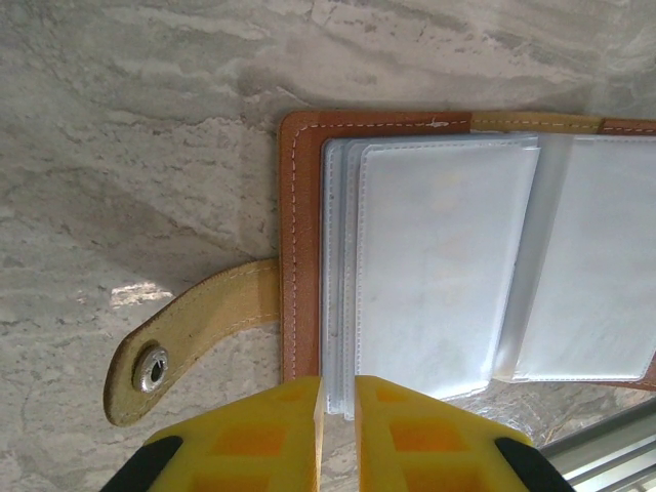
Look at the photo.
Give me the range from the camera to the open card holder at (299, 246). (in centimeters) 11.4cm
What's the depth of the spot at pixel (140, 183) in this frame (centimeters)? 9.9cm
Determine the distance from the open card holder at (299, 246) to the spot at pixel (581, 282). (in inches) 4.1in
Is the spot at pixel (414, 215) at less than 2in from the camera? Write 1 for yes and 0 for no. 0
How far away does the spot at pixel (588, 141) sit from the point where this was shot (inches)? 4.8in
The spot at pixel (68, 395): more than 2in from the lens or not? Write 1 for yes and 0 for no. 1
